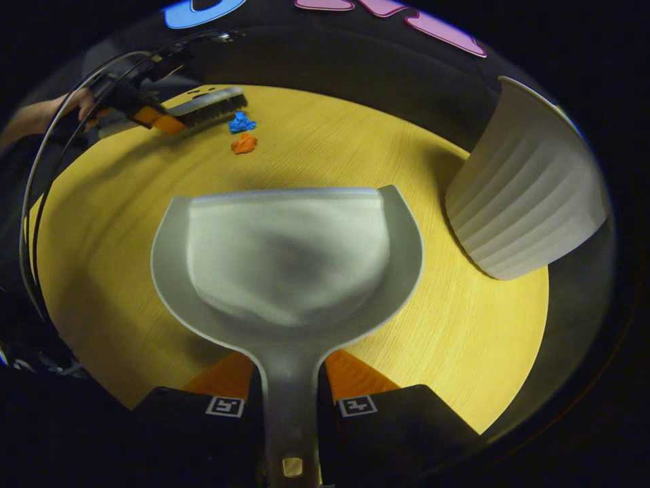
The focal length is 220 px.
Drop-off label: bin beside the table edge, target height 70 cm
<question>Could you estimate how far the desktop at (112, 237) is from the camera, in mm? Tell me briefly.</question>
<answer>Around 174 millimeters.</answer>
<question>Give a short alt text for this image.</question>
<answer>Sweeping scraps on a round table</answer>
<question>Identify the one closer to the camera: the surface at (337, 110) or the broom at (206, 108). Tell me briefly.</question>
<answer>I'd say the broom at (206, 108).</answer>
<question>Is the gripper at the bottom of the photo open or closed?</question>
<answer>Closed on the handle</answer>
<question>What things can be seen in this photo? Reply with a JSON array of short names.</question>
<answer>["dustpan", "brush", "blue crumpled piece", "orange crumpled piece", "ribbed bin", "round wooden table", "gripper fingers", "second gripper", "hand", "cables"]</answer>
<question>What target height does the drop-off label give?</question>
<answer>The label gives a target height of 70 cm.</answer>
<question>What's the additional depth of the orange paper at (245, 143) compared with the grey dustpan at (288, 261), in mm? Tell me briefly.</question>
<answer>About 94 millimeters.</answer>
